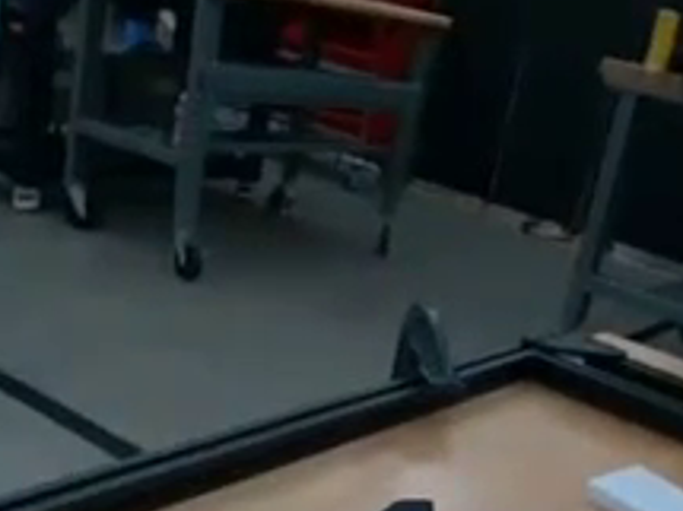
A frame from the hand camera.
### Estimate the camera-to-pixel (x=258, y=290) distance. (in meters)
3.48

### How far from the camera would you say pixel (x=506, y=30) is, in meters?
5.11

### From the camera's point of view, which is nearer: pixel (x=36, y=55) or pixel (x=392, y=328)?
pixel (x=392, y=328)

